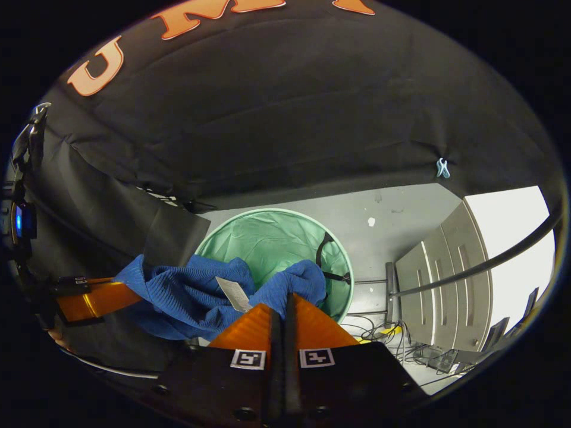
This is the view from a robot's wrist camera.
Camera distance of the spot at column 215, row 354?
5.7 centimetres.

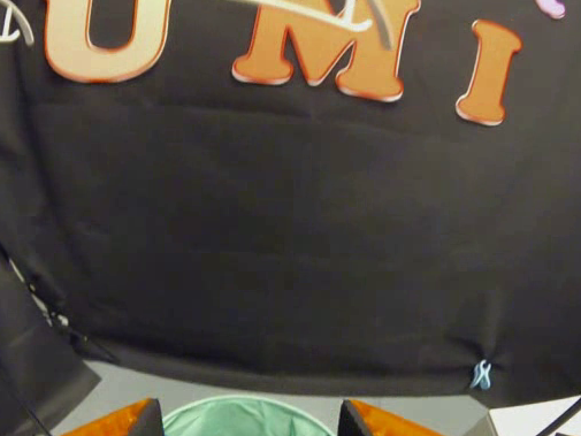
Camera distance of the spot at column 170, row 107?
72.1 centimetres.

